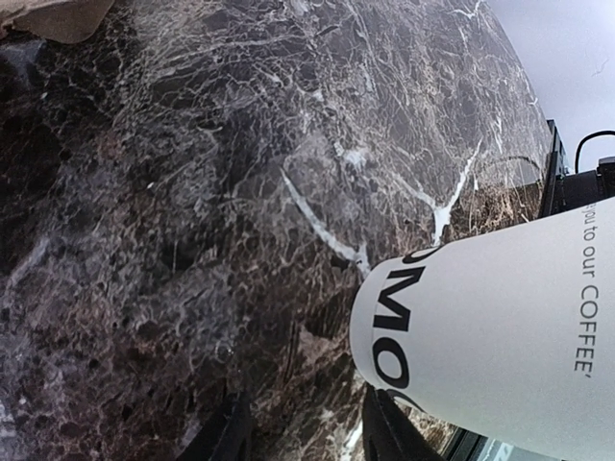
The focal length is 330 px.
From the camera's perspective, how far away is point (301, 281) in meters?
0.115

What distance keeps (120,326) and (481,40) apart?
1.295 ft

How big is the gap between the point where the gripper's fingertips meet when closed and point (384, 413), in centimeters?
2.7

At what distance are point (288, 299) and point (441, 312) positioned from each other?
2.00 inches

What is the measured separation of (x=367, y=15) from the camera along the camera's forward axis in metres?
0.163

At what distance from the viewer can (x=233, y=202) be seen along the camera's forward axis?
0.105 m

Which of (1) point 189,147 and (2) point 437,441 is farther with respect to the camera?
(2) point 437,441

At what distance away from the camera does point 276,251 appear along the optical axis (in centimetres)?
11.1

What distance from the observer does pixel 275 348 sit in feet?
0.349

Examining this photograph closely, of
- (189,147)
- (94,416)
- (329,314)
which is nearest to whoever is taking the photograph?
(94,416)

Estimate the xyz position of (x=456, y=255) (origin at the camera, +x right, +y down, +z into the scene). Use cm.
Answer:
(5.0, 0.8, 9.6)

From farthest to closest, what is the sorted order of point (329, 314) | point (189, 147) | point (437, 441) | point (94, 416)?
point (437, 441)
point (329, 314)
point (189, 147)
point (94, 416)

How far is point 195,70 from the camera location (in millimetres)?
102

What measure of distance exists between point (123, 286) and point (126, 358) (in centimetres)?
2.1

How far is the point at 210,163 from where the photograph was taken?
10.2 cm

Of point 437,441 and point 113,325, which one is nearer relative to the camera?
point 113,325

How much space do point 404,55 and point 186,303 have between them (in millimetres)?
182

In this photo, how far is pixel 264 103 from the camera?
0.381 ft

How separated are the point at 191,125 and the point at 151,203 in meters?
0.029

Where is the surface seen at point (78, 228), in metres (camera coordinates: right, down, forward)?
(-0.061, -0.001, 0.077)

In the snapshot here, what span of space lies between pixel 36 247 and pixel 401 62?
196 millimetres

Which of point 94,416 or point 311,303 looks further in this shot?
point 311,303

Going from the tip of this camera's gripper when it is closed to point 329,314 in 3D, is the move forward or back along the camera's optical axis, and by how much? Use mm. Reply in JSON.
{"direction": "forward", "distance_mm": 28}

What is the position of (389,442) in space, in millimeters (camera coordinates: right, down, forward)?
(22, 50, 66)

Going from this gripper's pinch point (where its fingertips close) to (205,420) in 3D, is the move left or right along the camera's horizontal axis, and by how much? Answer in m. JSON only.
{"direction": "left", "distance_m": 0.032}

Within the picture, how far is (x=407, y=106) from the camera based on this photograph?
0.167 metres

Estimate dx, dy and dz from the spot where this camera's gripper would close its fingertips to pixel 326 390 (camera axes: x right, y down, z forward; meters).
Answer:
(0.008, 0.006, 0.023)
